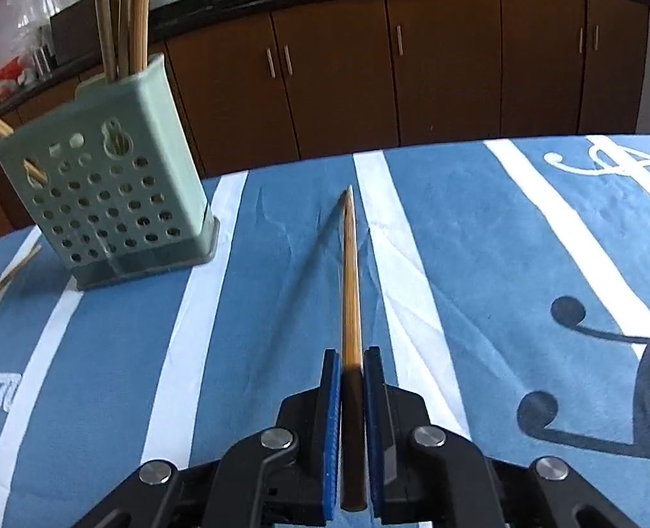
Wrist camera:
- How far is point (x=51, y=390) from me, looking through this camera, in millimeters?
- 212 mm
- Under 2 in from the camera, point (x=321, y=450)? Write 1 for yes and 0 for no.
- 0
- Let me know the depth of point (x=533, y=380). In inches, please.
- 6.6 in
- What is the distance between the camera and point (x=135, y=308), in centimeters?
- 26.1 cm
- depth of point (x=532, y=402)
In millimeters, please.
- 161 mm
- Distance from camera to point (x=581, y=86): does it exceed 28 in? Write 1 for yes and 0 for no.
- 1
